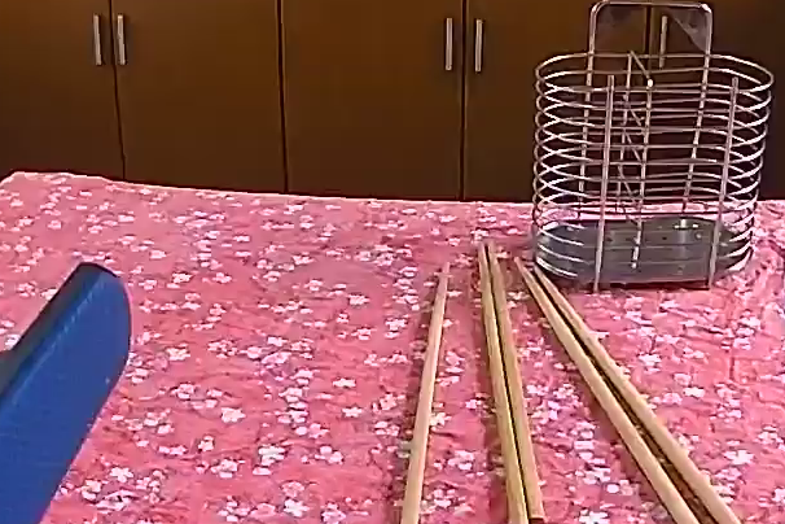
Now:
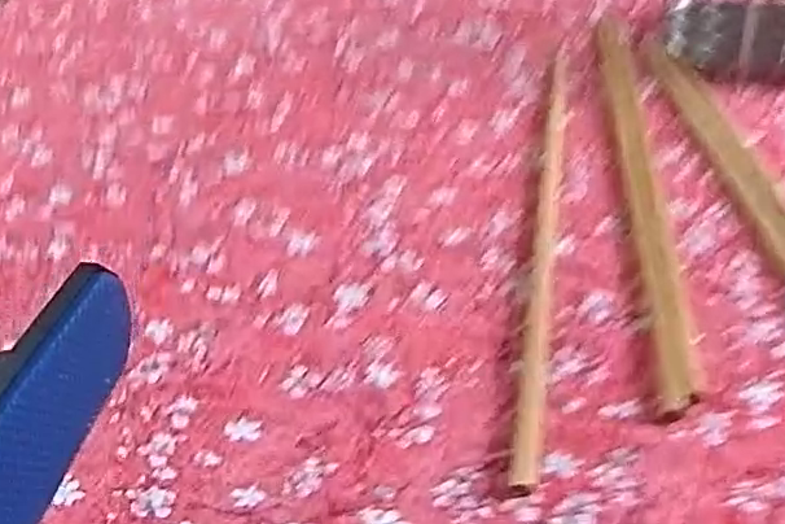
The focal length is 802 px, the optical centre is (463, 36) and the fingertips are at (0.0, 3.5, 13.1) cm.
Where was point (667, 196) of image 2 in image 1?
[526, 379]
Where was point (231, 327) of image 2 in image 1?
[178, 474]
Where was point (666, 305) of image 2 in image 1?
[519, 457]
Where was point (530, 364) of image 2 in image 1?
[410, 500]
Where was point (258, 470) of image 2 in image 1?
out of view
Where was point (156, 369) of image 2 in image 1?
[120, 501]
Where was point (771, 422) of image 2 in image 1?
out of view
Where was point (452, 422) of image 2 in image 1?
out of view
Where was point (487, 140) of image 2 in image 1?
[381, 340]
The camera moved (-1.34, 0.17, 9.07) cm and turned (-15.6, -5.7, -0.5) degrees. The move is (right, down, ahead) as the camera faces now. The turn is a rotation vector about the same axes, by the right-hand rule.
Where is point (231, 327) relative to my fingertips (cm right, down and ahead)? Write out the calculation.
Same point in image 1: (178, 474)
Lens distortion: too large to triangulate
Depth by eye ≈ 25.0 cm
Right of the camera ≈ -7.8 cm
Down from the camera ≈ 9.8 cm
Offset = (right, down, depth) - fingertips = (-7.8, 9.8, 25.0) - (0.0, 3.5, 13.1) = (-7.8, 6.3, 11.9) cm
Between the fingers? no
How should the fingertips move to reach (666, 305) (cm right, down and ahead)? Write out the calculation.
Same point in image 1: (519, 457)
Lens distortion: too large to triangulate
Depth by eye ≈ 25.6 cm
Right of the camera ≈ 6.9 cm
Down from the camera ≈ 9.1 cm
Offset = (right, down, depth) - fingertips = (6.9, 9.1, 25.6) - (0.0, 3.5, 13.1) = (6.9, 5.6, 12.5) cm
Between the fingers? no
